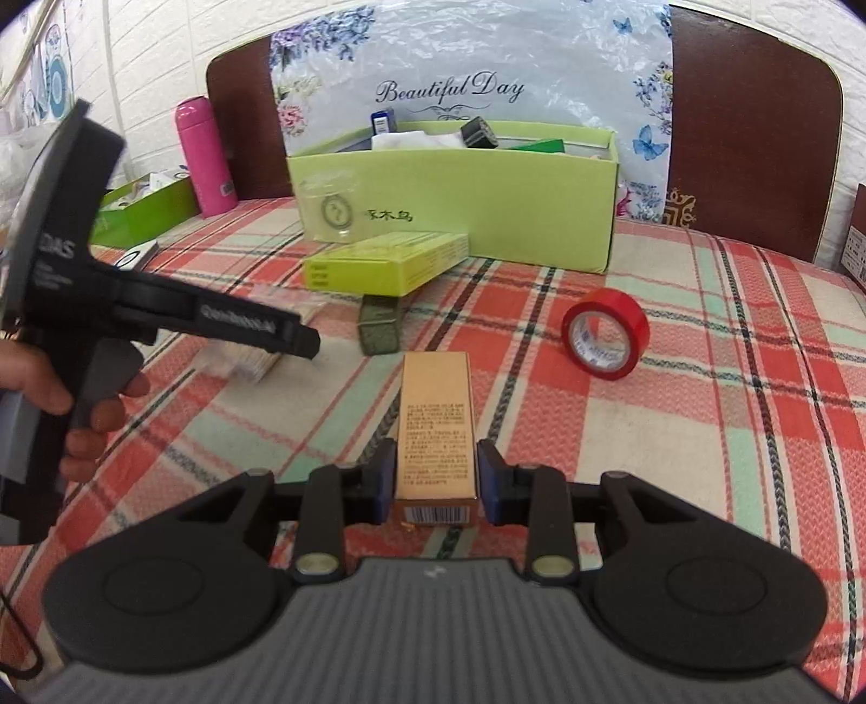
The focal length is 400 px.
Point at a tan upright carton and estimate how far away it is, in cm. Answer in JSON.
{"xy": [436, 412], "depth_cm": 14.4}
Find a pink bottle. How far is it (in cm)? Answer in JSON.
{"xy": [206, 157], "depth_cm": 48.7}
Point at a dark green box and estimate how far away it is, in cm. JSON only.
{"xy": [146, 209], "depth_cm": 46.7}
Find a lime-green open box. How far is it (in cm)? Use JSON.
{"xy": [487, 195], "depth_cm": 27.8}
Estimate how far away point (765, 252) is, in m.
0.30
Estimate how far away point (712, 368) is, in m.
0.20
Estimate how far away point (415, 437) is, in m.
0.14
